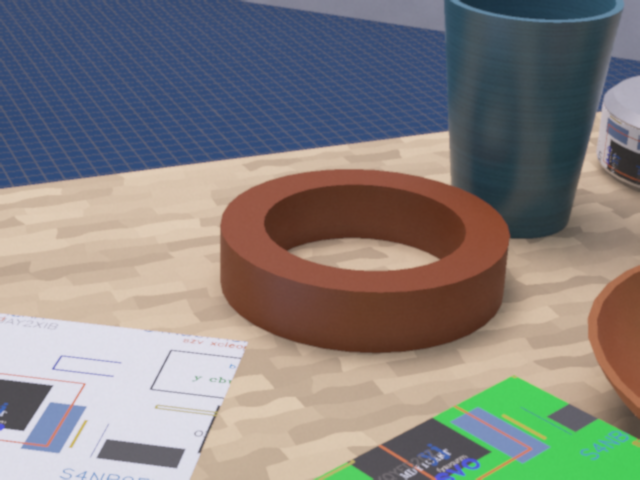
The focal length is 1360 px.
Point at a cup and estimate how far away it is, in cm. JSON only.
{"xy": [525, 102], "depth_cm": 52.8}
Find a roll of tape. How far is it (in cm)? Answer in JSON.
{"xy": [363, 296], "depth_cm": 46.3}
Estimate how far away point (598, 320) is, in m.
0.438
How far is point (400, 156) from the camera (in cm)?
63.8
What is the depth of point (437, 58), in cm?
306.2
